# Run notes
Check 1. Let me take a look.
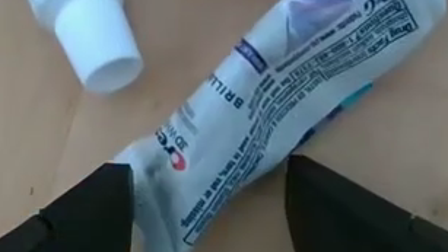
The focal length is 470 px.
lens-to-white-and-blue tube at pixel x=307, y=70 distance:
98 millimetres
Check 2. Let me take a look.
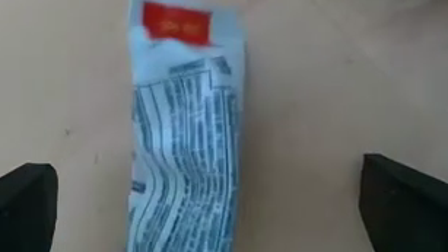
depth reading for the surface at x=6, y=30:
118 millimetres
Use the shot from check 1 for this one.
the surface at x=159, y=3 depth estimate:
121 millimetres
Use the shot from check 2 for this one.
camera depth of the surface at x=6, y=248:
76 millimetres
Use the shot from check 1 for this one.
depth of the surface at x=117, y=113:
117 millimetres
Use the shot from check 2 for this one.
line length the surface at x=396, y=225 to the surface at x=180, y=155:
45 millimetres
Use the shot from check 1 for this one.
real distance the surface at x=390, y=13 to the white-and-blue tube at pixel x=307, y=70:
19 millimetres
